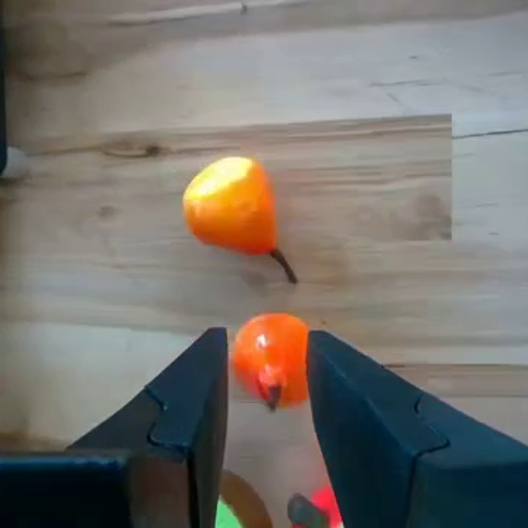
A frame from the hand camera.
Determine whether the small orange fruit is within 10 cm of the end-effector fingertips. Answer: yes
